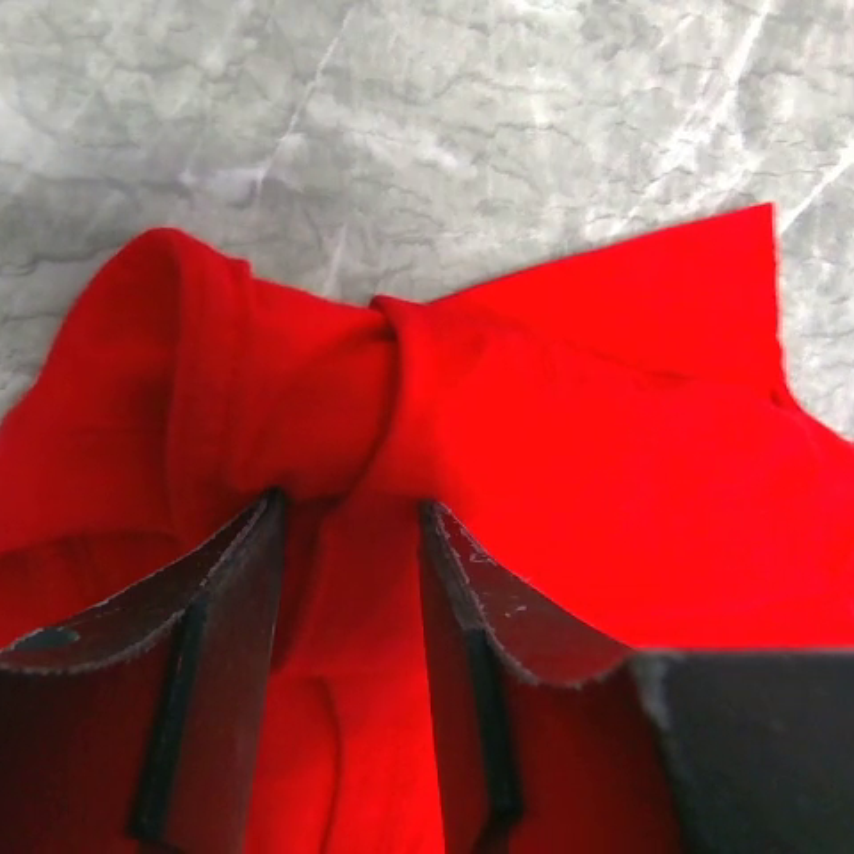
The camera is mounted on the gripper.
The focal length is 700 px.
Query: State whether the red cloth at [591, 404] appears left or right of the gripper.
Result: Pretty sure it's right.
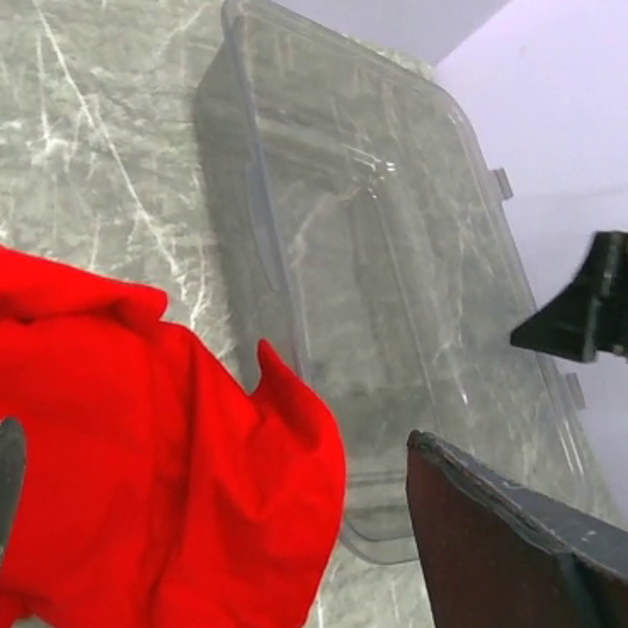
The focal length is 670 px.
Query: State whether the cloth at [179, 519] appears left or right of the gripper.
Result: Pretty sure it's left.
